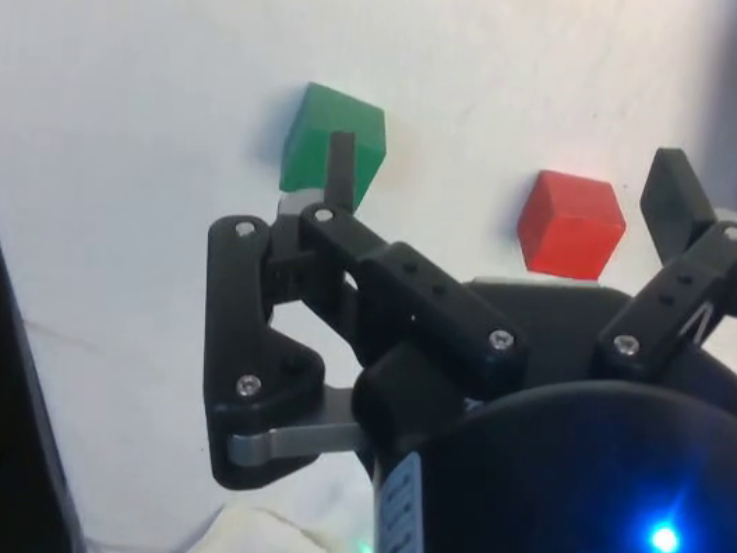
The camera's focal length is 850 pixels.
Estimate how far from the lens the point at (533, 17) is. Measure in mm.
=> 492mm
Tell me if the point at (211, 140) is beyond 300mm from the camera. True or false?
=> true
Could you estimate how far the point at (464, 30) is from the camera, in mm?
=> 497mm
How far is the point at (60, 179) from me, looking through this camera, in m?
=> 0.566m
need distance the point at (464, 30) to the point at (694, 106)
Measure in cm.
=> 15.7cm
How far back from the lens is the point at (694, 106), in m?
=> 0.530m
